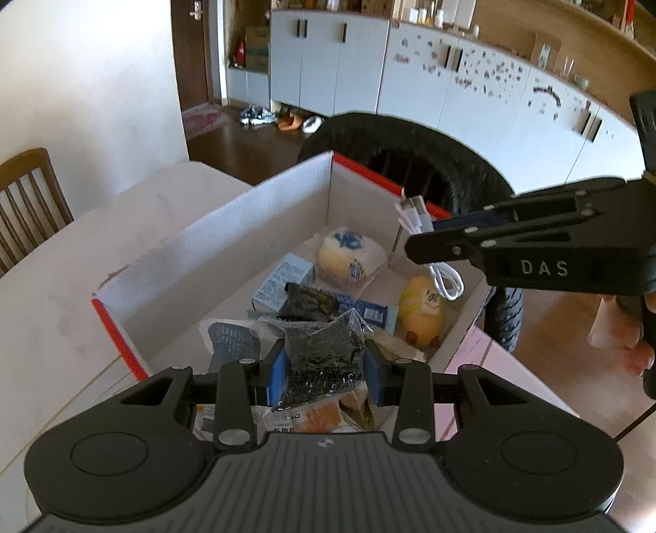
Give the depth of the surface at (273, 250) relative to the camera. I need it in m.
0.338
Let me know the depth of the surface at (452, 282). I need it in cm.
19.2
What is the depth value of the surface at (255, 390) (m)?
0.096
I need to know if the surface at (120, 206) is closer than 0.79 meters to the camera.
yes
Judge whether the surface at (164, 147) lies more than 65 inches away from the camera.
no
